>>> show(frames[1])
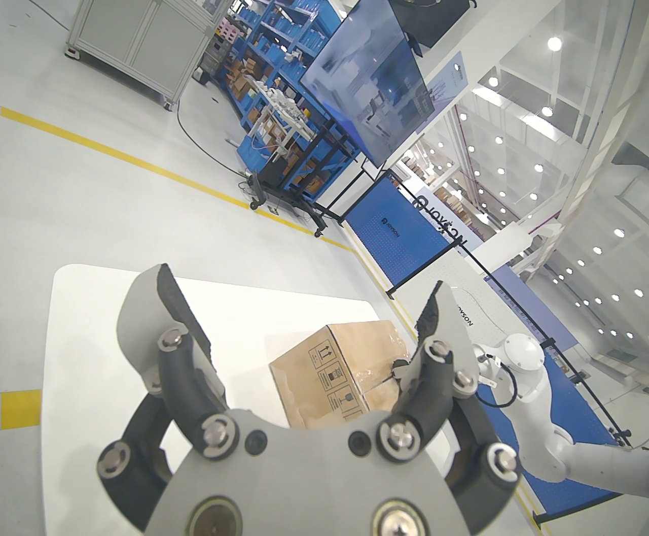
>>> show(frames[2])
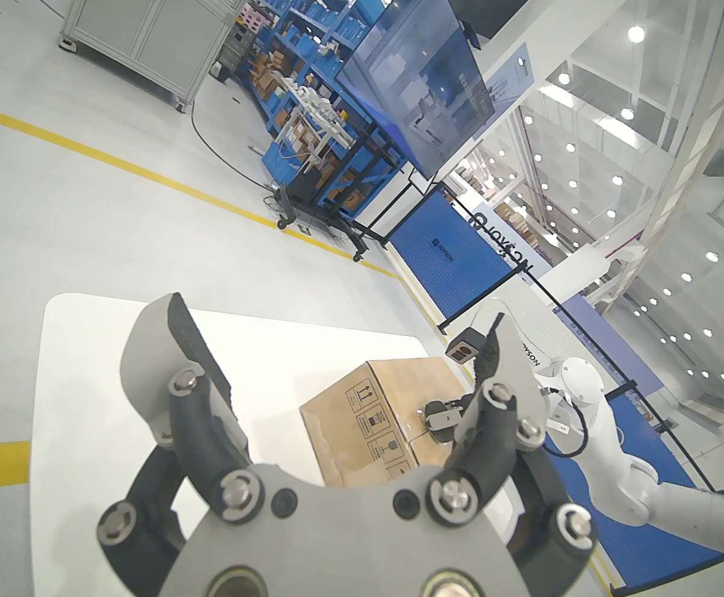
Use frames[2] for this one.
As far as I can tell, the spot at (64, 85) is 1.49 metres from the camera.
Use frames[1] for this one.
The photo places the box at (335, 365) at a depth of 0.37 metres.
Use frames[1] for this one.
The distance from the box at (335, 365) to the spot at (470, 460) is 0.32 metres.
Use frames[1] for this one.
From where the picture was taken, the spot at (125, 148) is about 1.60 metres away.
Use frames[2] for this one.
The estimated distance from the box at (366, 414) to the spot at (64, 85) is 2.59 metres.
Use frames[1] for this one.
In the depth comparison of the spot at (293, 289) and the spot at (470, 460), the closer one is the spot at (470, 460).
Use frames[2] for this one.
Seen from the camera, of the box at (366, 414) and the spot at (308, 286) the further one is the spot at (308, 286).
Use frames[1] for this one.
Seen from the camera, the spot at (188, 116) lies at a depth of 2.71 metres.
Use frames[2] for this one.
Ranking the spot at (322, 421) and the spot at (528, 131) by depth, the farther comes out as the spot at (528, 131).
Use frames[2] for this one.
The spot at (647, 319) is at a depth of 5.45 metres.
